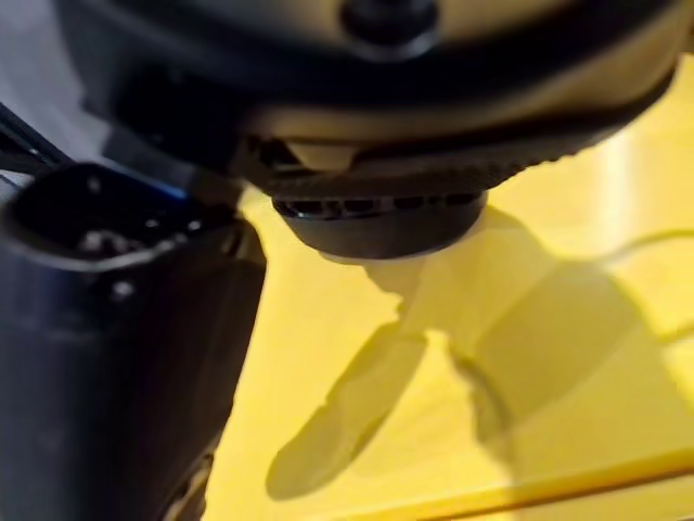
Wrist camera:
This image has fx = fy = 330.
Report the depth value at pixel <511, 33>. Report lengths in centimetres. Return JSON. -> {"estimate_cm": 4.2}
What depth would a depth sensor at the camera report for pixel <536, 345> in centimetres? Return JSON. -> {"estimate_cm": 12.2}
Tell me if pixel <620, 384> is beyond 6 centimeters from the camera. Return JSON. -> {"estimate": true}
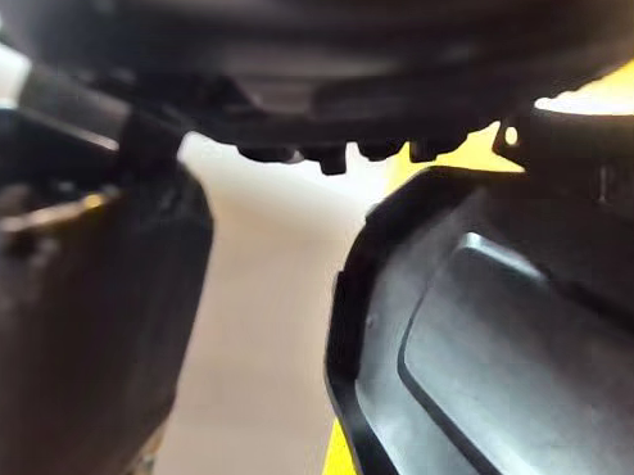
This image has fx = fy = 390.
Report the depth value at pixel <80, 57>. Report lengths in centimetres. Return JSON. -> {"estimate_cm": 5.0}
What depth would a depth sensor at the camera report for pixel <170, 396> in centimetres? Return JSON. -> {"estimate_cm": 7.8}
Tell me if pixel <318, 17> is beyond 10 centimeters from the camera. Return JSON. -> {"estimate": false}
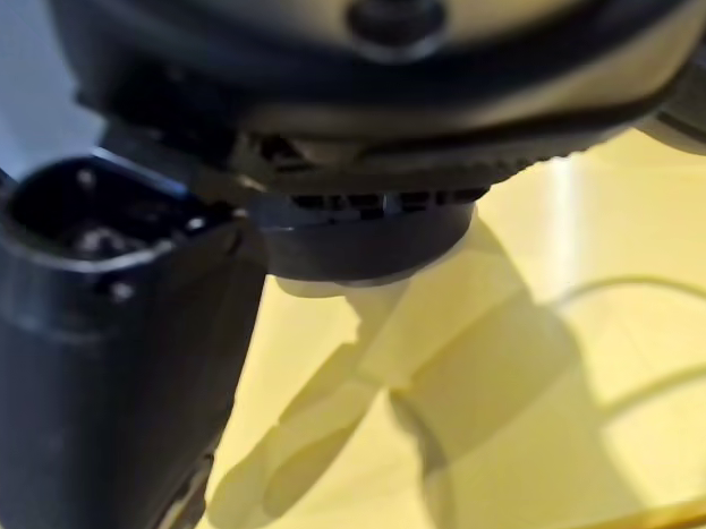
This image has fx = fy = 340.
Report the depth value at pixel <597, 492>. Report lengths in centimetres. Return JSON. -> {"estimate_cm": 8.7}
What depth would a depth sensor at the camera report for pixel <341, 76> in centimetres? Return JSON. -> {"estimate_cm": 4.5}
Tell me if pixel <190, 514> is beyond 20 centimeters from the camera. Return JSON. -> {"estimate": false}
